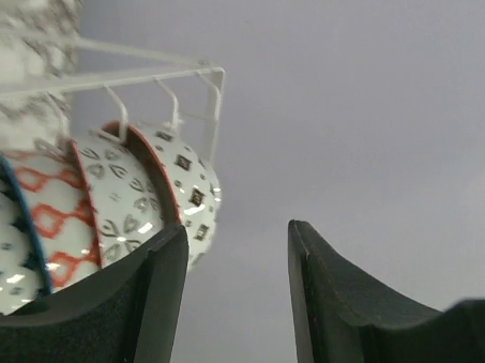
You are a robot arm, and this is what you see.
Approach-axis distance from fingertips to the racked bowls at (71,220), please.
35 millimeters.
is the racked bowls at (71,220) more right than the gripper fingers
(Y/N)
N.
